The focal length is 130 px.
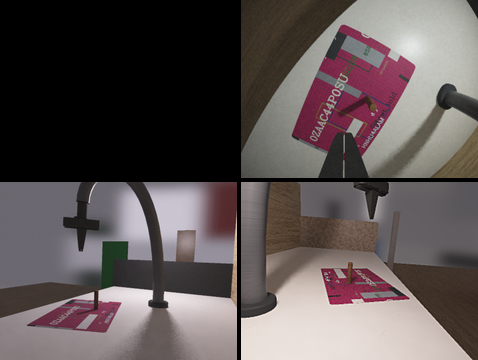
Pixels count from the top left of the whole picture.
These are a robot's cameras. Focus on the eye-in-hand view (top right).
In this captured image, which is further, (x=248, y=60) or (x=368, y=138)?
(x=248, y=60)

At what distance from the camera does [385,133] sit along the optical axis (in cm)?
39.4

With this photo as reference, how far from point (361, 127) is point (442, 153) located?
0.41 m

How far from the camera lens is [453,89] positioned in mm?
372

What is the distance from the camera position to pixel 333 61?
337 mm

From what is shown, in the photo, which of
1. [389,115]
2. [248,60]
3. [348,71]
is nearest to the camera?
[348,71]

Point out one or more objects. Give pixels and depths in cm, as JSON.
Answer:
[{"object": "cylinder", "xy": [370, 103], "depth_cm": 29.3}]

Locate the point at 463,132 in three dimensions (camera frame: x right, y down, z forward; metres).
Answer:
(0.498, 0.193, 0.447)

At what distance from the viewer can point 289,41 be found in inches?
37.66

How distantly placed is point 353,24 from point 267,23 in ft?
3.64

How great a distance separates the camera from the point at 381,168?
1.394 feet

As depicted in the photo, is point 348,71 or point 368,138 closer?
point 348,71

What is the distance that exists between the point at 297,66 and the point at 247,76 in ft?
3.73

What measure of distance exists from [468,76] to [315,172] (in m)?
0.71

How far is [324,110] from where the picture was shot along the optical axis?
35.9 cm

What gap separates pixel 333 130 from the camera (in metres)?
0.37

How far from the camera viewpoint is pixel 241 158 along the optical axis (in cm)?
36.3

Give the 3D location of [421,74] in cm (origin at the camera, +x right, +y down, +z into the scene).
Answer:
(19.1, -4.6, 37.0)
